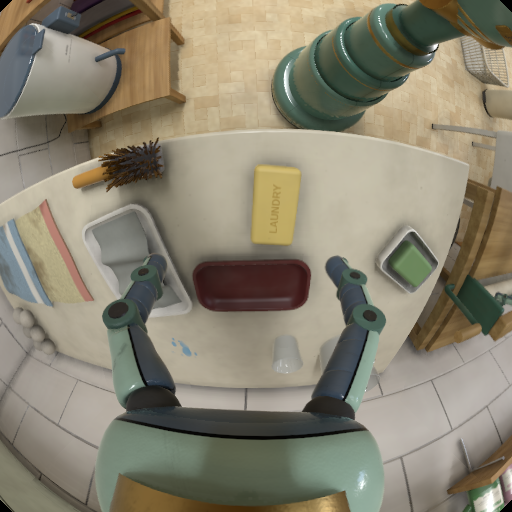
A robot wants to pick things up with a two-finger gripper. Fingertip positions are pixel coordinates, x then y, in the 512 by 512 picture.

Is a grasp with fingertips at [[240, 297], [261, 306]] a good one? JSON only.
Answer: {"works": false, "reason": "too_narrow"}

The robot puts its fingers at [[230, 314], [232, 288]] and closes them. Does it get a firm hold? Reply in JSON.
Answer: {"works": true}

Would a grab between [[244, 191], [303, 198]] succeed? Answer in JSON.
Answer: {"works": true}

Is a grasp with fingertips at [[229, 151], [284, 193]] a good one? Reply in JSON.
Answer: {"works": false, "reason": "finger_hits_object"}

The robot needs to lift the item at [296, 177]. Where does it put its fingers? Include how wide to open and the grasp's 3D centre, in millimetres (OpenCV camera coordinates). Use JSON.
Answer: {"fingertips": [[243, 201], [303, 206]], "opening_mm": 77, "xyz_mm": [23, -67, 264]}

